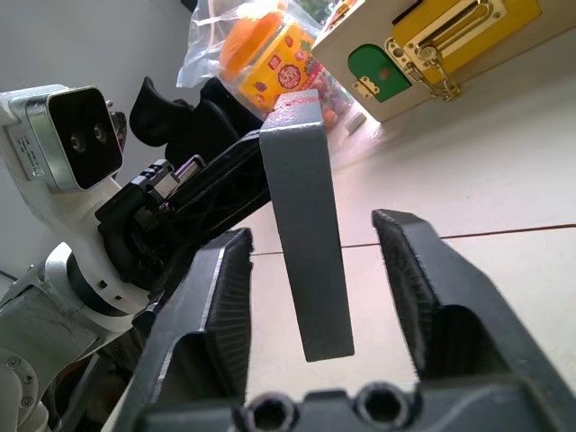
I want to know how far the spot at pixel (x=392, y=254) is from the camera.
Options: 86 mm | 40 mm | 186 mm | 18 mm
86 mm
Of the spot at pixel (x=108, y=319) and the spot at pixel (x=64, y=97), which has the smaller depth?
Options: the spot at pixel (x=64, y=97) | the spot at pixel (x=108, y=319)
the spot at pixel (x=64, y=97)
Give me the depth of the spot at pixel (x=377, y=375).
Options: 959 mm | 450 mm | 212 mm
212 mm
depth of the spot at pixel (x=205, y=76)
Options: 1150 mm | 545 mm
545 mm
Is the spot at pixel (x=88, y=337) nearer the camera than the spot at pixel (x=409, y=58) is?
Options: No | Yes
Yes
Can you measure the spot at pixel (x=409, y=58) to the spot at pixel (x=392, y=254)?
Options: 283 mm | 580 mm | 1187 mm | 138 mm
283 mm
